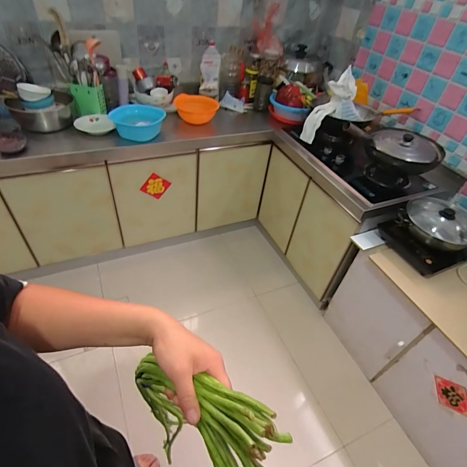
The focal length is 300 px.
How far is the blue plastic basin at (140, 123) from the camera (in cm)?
145.6
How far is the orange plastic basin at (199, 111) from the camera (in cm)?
163.9
